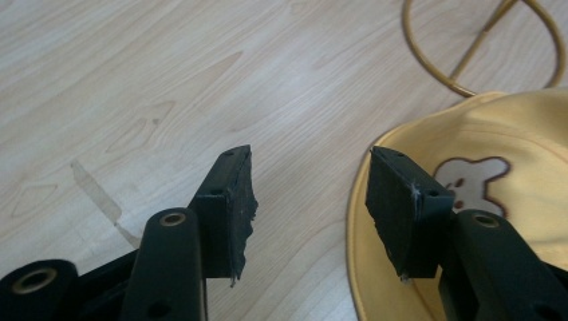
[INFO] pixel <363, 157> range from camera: 8.9 inches
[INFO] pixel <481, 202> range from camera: 5.1 inches
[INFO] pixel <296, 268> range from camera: 7.7 inches
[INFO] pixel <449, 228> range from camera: 2.9 inches
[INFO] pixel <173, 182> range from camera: 8.2 inches
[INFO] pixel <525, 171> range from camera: 5.1 inches
